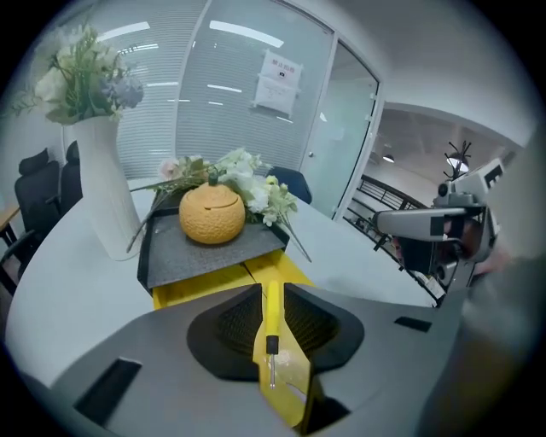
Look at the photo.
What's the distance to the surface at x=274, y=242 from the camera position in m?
about 0.207 m
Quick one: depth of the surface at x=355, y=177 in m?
about 1.594 m
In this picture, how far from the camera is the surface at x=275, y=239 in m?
about 0.214 m
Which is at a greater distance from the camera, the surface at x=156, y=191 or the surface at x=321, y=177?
the surface at x=321, y=177
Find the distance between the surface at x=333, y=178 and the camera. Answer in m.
about 1.827 m
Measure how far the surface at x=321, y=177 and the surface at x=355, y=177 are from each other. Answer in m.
about 0.545 m
